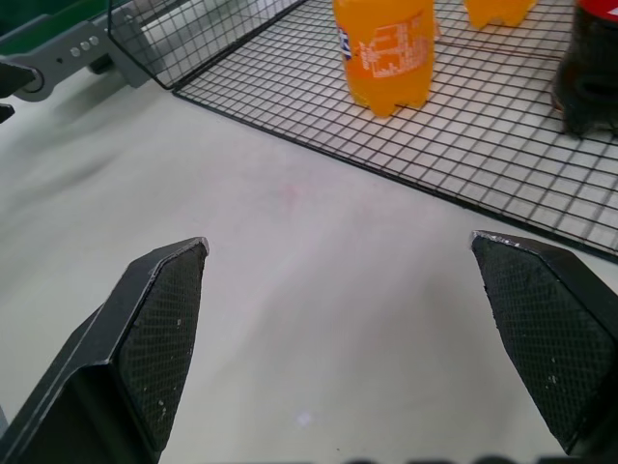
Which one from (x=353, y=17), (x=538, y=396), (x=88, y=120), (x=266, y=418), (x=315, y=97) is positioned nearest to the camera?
(x=538, y=396)

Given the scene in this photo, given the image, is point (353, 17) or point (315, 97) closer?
point (353, 17)

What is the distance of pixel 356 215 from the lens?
0.216 meters

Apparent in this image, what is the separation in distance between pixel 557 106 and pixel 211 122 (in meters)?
0.253

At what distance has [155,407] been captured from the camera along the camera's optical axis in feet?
0.219

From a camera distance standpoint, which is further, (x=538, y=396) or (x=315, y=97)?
(x=315, y=97)

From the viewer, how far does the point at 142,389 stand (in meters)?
0.063

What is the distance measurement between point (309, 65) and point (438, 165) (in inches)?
7.02

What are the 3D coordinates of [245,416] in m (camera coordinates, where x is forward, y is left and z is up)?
(0.155, 0.024, -0.075)

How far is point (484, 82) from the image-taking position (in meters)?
0.269

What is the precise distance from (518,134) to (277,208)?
150mm

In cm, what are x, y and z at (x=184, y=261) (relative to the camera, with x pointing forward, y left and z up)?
(8.6, 2.7, -0.7)

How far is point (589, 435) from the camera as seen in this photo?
6.3cm

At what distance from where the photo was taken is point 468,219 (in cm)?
19.3

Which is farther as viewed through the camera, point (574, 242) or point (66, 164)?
point (66, 164)

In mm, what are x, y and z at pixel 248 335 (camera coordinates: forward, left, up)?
(179, 26, -49)

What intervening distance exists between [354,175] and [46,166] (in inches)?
11.59

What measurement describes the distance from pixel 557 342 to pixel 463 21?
0.339 metres

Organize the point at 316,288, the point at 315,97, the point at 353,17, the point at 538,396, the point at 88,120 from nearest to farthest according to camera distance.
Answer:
the point at 538,396 → the point at 316,288 → the point at 353,17 → the point at 315,97 → the point at 88,120

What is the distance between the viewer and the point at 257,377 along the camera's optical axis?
0.164 meters

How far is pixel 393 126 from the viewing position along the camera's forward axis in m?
0.260

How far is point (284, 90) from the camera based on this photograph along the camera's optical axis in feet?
1.077
